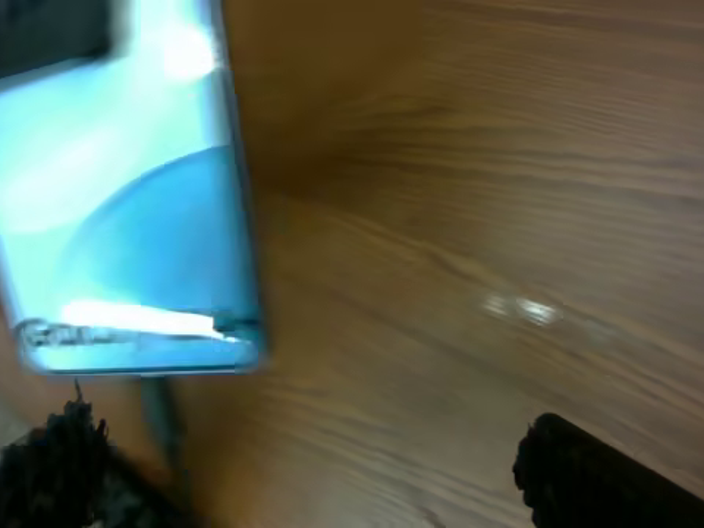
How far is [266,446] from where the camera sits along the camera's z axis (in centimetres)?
47.8

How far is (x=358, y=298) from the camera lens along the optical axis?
0.446 meters

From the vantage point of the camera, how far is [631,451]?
355mm

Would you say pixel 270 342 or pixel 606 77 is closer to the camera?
pixel 606 77

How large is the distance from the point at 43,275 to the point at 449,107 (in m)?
0.369

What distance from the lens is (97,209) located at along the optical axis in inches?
4.73

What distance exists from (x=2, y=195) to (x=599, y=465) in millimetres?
146

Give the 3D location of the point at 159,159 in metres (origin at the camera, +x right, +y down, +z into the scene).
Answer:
(-0.048, -0.026, 0.114)

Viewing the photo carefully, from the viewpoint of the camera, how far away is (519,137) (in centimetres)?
39.8

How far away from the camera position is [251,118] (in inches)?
19.95

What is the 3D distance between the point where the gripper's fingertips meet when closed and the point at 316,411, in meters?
0.379

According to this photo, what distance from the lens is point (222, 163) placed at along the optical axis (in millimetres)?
115

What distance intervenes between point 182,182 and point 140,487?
53.8 cm

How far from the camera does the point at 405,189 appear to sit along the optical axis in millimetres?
434

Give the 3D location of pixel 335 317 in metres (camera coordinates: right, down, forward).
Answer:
(-0.017, 0.051, 0.454)

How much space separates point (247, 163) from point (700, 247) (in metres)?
0.403

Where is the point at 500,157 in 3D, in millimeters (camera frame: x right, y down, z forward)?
(123, -89, 403)

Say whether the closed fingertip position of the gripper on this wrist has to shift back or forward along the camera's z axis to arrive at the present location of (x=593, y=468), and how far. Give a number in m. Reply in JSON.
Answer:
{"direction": "back", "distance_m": 0.018}

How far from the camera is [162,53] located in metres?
0.105

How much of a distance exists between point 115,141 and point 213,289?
4.4 centimetres

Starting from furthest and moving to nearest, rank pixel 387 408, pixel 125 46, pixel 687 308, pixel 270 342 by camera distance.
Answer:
pixel 270 342, pixel 387 408, pixel 687 308, pixel 125 46

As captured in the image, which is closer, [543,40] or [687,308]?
[687,308]

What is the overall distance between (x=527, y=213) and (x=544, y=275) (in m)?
0.051

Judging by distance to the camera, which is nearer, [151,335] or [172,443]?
[151,335]

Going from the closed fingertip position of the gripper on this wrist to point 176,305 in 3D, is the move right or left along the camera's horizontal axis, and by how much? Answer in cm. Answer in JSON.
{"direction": "left", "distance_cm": 4.2}

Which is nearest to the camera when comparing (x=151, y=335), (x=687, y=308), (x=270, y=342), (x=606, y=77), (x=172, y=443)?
(x=151, y=335)

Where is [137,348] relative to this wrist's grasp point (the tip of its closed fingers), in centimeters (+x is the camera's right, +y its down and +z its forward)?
(-5.5, -1.1, 3.7)
